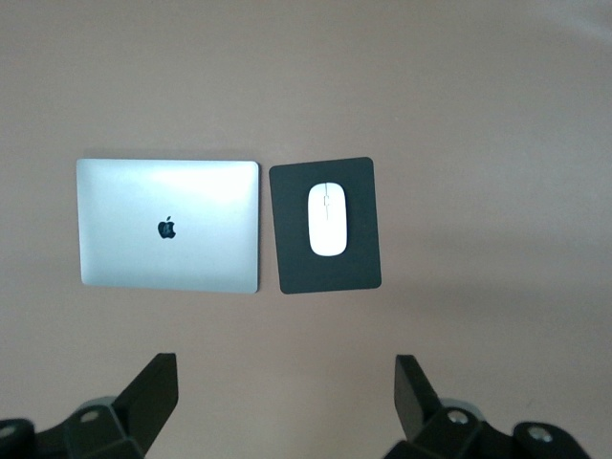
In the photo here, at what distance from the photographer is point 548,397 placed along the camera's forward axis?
1.950 ft

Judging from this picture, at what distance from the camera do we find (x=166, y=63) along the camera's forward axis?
1.911 feet

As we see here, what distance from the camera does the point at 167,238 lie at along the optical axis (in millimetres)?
607

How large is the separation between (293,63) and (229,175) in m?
0.198

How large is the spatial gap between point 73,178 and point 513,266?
72.9 centimetres

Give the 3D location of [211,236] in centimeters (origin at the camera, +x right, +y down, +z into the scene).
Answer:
(-15.7, 0.5, 60.0)

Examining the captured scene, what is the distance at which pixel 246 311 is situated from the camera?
615mm

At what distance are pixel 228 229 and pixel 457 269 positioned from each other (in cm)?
37.0

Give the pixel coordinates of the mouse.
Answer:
[328,219]

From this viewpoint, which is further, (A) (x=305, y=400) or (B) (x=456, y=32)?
(A) (x=305, y=400)

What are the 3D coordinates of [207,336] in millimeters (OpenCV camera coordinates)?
(-171, 173, 625)

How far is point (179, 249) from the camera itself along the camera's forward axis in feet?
1.992

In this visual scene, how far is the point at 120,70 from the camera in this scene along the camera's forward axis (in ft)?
1.932

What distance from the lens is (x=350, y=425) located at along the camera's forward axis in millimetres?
623

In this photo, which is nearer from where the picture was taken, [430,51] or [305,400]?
[430,51]

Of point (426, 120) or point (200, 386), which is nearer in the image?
point (426, 120)

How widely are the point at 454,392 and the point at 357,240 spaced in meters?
0.299

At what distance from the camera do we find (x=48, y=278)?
63.5cm
